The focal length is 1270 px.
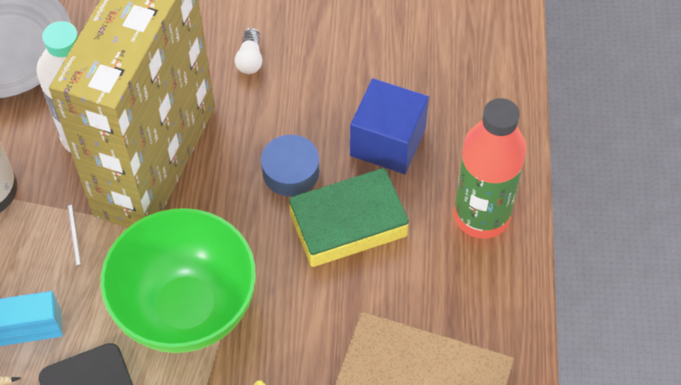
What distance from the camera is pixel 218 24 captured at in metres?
1.321

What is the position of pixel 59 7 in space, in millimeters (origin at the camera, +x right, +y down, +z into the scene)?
(-289, -190, 1305)

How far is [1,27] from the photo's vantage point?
131.5 centimetres

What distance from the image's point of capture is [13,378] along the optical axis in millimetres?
1111

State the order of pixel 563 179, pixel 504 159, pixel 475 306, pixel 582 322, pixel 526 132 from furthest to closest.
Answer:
pixel 563 179 > pixel 582 322 > pixel 526 132 > pixel 475 306 > pixel 504 159

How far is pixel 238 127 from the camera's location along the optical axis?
49.49 inches

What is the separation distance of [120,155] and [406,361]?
303 mm

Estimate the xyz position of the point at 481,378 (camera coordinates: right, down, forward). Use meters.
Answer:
(0.121, 0.161, 1.094)

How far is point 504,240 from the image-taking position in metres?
1.192

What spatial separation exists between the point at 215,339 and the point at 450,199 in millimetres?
275

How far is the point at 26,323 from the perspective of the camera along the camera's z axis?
3.631 feet

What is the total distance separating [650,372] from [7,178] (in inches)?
42.51

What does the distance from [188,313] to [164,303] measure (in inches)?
0.96

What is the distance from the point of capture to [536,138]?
4.099ft

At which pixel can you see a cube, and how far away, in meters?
[389, 126], 1.188 meters

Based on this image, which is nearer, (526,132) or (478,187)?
(478,187)

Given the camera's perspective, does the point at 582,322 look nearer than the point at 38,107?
No

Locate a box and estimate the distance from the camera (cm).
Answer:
(134, 103), 104.7 cm

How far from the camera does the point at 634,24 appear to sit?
221.7 centimetres
